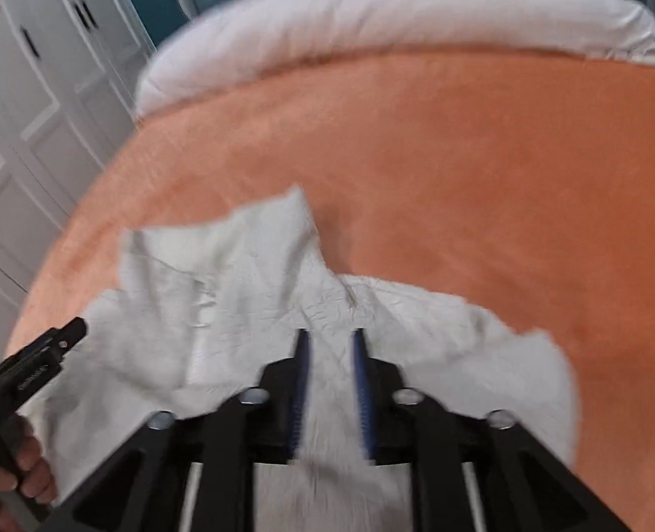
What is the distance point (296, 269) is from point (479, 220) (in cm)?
15.6

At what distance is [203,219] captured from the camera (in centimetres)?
35.9

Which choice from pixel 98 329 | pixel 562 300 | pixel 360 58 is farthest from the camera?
pixel 360 58

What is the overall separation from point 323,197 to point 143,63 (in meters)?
1.885

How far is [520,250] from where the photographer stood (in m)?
0.208

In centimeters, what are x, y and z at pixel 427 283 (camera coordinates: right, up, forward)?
(7.3, -1.3, 22.0)

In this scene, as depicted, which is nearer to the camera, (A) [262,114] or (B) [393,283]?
(B) [393,283]

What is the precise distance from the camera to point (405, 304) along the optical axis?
189mm

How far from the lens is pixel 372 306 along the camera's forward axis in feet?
0.630

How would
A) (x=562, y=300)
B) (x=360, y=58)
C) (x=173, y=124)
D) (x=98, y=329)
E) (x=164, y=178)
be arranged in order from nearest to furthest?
(x=562, y=300)
(x=98, y=329)
(x=164, y=178)
(x=360, y=58)
(x=173, y=124)

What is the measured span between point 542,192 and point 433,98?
228 millimetres

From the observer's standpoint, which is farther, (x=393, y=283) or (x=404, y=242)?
(x=404, y=242)

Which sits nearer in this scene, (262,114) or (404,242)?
(404,242)

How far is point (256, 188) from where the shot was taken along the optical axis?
0.363 metres

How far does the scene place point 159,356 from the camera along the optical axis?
0.202m

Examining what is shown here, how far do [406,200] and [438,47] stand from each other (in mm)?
481

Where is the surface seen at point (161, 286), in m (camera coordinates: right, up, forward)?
(-0.143, -0.018, 0.242)

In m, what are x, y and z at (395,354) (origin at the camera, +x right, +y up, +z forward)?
(0.039, -0.050, 0.169)

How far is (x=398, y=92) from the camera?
0.413 m

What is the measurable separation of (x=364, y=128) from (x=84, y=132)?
4.697 ft

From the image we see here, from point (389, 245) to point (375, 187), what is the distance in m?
0.078

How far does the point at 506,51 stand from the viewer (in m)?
0.439

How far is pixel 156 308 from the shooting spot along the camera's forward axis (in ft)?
0.752
